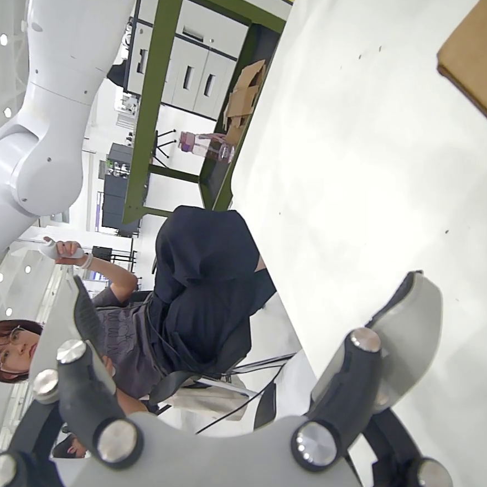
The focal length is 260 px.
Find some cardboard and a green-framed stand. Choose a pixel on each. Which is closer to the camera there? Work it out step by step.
Cardboard: pixel (242, 99), depth ≈ 79.9 cm
Green-framed stand: pixel (151, 95), depth ≈ 63.1 cm
Comparison: 63.1 < 79.9
Closer to the camera: green-framed stand
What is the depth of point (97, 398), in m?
0.07
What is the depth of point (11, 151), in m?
0.34
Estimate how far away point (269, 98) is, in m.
0.39
